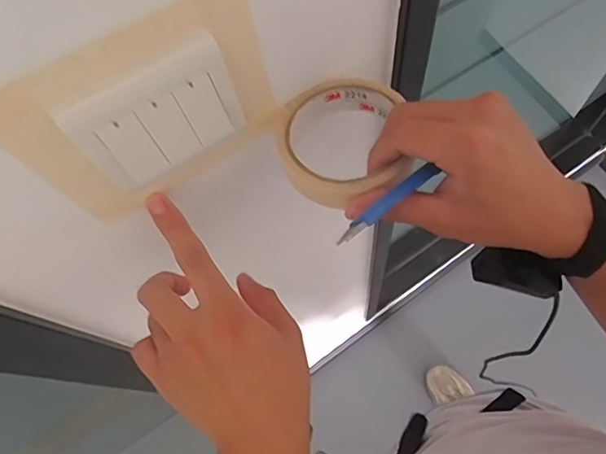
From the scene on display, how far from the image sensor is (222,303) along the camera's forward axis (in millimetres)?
348

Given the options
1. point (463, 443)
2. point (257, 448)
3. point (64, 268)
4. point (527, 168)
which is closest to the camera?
point (527, 168)

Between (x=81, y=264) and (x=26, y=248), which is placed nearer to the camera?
(x=26, y=248)

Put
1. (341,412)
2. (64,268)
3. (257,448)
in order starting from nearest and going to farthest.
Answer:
(257,448) → (64,268) → (341,412)

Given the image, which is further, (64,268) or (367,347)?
(367,347)

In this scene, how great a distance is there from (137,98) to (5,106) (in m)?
0.055

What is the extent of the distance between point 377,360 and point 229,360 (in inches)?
45.19

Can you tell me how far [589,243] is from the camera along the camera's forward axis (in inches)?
11.78

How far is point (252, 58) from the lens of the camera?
297 millimetres

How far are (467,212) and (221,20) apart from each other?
17.4 centimetres

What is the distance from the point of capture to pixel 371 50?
0.363 m

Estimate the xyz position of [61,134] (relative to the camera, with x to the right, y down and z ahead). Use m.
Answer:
(-0.115, -0.045, 0.263)

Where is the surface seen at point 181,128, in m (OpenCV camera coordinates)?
(-0.067, -0.057, 0.297)

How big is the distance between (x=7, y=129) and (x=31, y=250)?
0.115m

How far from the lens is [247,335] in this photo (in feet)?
1.135

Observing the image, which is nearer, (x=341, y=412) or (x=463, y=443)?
(x=463, y=443)

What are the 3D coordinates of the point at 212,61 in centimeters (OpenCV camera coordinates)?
(-4.6, -8.9, 27.5)

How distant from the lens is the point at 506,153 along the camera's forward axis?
0.272 m

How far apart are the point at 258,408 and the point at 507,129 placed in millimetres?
235

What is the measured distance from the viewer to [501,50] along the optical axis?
6.446 ft

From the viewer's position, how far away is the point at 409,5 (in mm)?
315

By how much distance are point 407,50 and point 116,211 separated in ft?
0.753

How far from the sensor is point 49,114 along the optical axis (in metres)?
0.253
